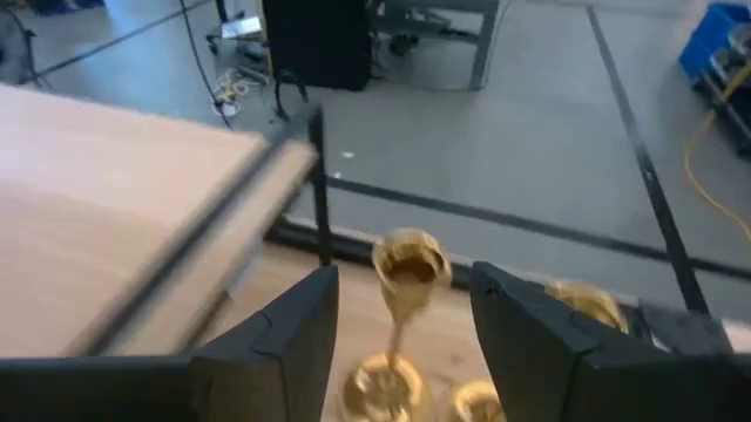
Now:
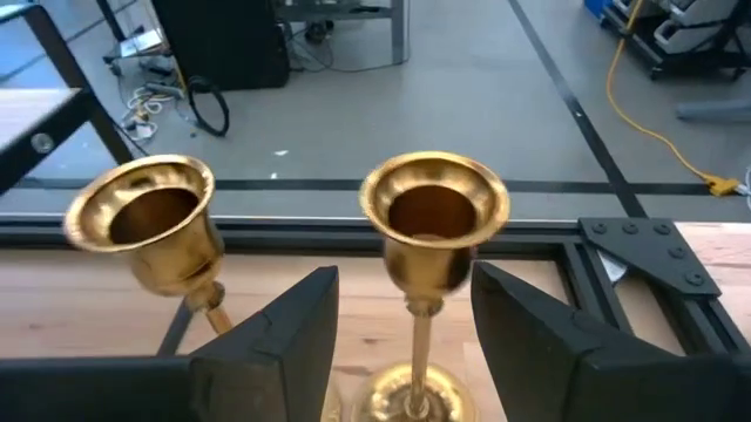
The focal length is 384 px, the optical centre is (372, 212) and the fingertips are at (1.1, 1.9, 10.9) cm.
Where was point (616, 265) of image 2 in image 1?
[664, 345]
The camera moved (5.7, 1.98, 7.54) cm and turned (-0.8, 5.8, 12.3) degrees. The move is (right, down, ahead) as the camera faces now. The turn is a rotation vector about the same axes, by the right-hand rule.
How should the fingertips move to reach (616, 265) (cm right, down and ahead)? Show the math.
Match in image 1: (664, 345)
Lens distortion: small, but the parallax is too slight for a reliable depth
Depth by eye ≈ 24.2 cm
Right of the camera ≈ 15.6 cm
Down from the camera ≈ 3.4 cm
Offset = (right, down, depth) − fingertips = (15.6, 3.4, 24.2) − (1.1, 1.9, 10.9) = (14.5, 1.5, 13.3) cm
If I closed now, would that point be between the fingertips? no
